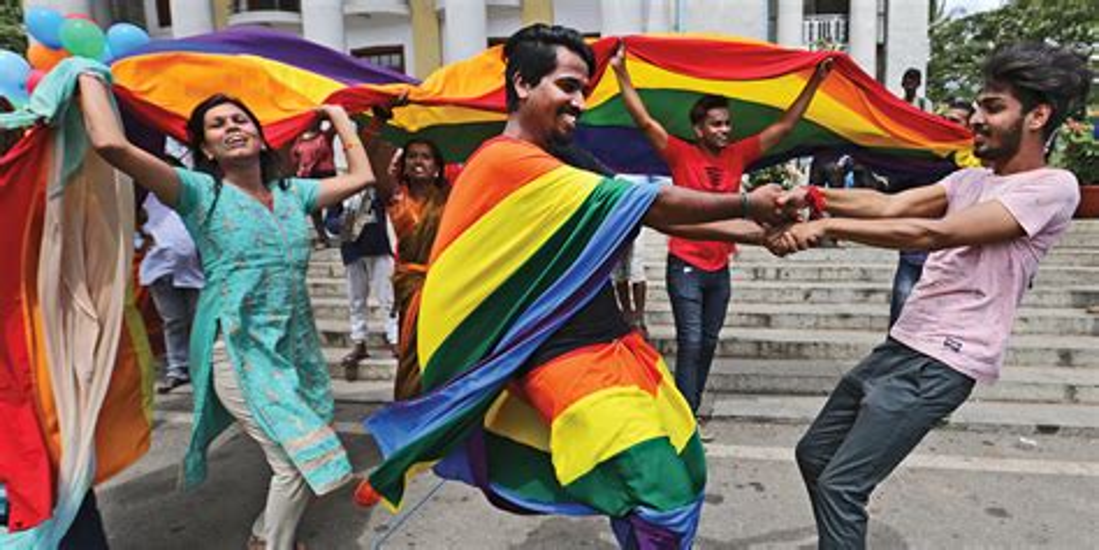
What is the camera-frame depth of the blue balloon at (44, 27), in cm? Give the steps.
Opposite edges: (45, 6), (45, 46)
True size parallel to the image plane ≈ 14.5 cm
Size in pixels = 46 - 6 = 40 px
Focal length ≈ 720 px
Depth = focal length × true size / size in pixels = 720 × 14.5 / 40 = 261.0 cm
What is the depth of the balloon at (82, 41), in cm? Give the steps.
Opposite edges: (59, 37), (105, 37)
True size parallel to the image plane ≈ 16.4 cm
Size in pixels = 105 - 59 = 46 px
Depth = focal length × true size / size in pixels = 720 × 16.4 / 46 = 256.7 cm
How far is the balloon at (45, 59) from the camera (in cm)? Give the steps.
Opposite edges: (28, 46), (68, 56)
True size parallel to the image plane ≈ 16.0 cm
Size in pixels = √((68 - 28)² + (56 - 46)²) = 41 px
Depth = focal length × true size / size in pixels = 720 × 16.0 / 41 = 281.0 cm
